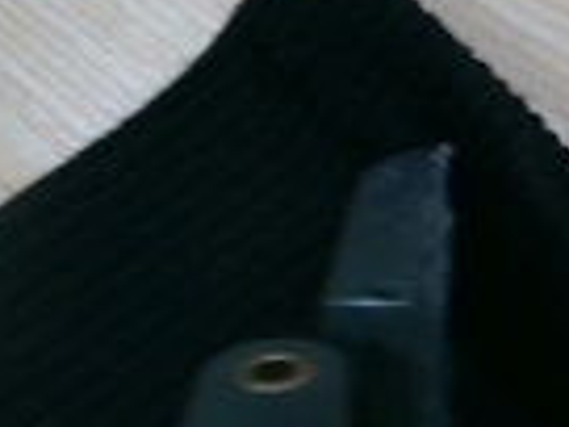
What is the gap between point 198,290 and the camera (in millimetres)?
102

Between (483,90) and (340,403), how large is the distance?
44 millimetres

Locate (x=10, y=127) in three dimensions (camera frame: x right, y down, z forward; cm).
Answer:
(-3.9, -1.3, 14.5)

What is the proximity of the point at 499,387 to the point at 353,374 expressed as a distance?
24 millimetres

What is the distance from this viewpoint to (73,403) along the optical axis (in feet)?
0.325

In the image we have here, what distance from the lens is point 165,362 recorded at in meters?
0.099

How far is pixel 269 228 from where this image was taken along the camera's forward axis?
10.4cm

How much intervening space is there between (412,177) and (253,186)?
0.076ft

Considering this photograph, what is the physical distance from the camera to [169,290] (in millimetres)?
103

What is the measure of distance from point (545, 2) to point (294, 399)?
3.44 inches

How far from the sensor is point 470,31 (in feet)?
0.434

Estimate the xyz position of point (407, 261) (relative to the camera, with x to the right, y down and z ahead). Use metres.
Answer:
(0.011, 0.004, 0.077)

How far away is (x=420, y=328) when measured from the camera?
7.1cm

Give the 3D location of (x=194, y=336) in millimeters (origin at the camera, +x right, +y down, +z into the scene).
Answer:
(-9, 13, 100)

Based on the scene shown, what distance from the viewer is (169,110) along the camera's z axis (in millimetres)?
119

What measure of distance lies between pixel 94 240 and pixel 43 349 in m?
0.013

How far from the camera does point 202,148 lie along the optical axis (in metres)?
0.114
